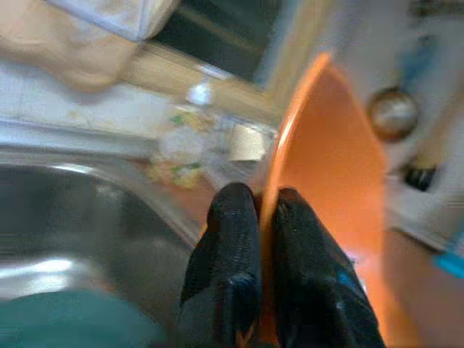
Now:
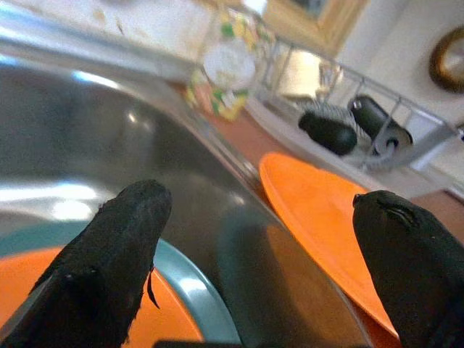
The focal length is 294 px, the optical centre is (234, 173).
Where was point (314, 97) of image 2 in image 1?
[259, 160]
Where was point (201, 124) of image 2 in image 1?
[160, 197]
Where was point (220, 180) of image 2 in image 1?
[174, 244]
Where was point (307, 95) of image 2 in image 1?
[253, 159]
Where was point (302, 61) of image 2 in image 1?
[247, 133]
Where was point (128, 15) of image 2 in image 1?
[98, 111]
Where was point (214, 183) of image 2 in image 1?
[170, 247]
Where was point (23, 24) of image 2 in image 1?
[10, 130]
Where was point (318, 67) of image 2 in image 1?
[261, 136]
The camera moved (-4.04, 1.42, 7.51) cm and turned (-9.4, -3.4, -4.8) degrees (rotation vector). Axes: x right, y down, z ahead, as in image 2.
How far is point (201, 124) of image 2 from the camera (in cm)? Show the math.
Match in image 1: (160, 197)
Lens distortion: small
Without the rotation = (160, 197) rotated by (9.4, 3.4, 4.8) degrees = (178, 143)
Parallax in x = 178 - 201 = -23 px
Pixels from centre = 178 - 234 = -56 px
Depth = (focal length * move right - pixels from centre * move ahead) / parallax = (294 * (-4.04) - (-56) * 7.51) / (-23) = (-1187.76 - (-420.56)) / (-23) = -767.2 / (-23) = 33.4 cm
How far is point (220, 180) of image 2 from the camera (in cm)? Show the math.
Match in image 1: (174, 244)
Lens distortion: small
Without the rotation = (174, 244) rotated by (9.4, 3.4, 4.8) degrees = (190, 190)
Parallax in x = 190 - 220 = -30 px
Pixels from centre = 190 - 234 = -44 px
Depth = (focal length * move right - pixels from centre * move ahead) / parallax = (294 * (-4.04) - (-44) * 7.51) / (-30) = (-1187.76 - (-330.44)) / (-30) = -857.32 / (-30) = 28.6 cm
